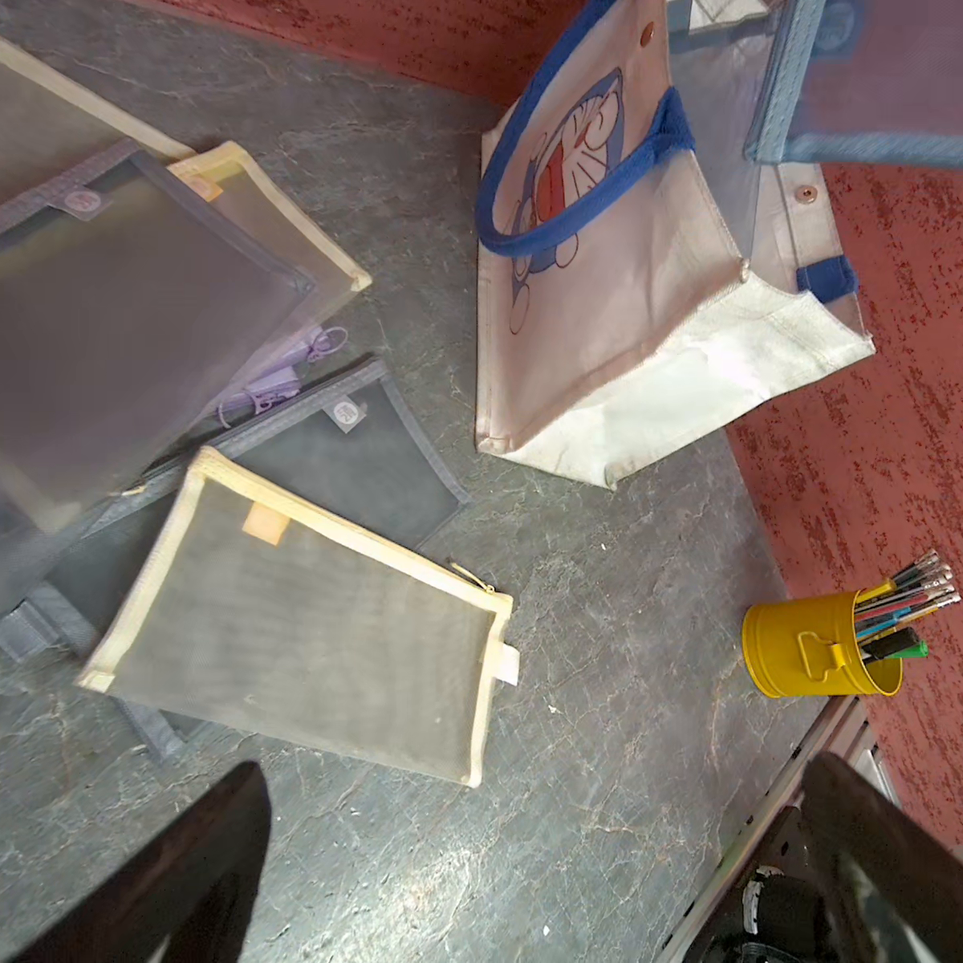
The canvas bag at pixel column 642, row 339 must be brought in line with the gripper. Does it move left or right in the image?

left

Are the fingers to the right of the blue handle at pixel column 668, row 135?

No

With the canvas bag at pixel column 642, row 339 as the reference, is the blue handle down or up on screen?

up

